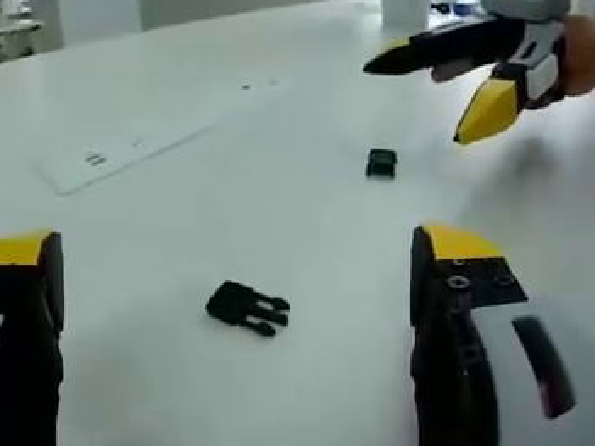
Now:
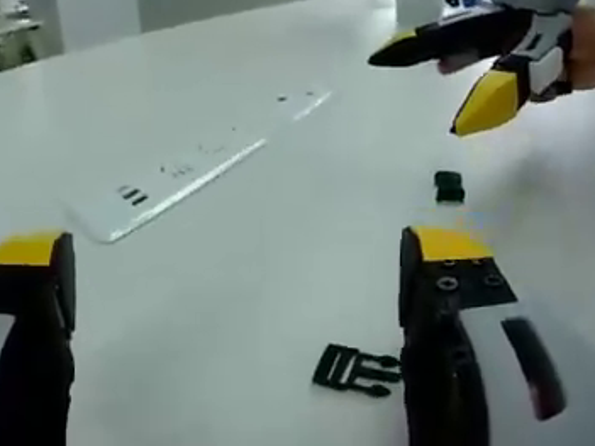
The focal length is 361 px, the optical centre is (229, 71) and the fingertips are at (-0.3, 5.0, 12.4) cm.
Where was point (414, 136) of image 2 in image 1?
[405, 130]
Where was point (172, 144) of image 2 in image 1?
[163, 133]
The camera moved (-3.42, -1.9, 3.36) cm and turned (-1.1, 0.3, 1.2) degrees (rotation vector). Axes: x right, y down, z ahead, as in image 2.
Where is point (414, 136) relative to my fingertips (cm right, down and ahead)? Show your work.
In image 1: (405, 130)
Lens distortion: too large to triangulate
Depth by eye ≈ 28.0 cm
Right of the camera ≈ 16.1 cm
Down from the camera ≈ 5.7 cm
Offset = (right, down, depth) - fingertips = (16.1, 5.7, 28.0) - (-0.3, 5.0, 12.4) = (16.4, 0.7, 15.6) cm
Between the fingers? no
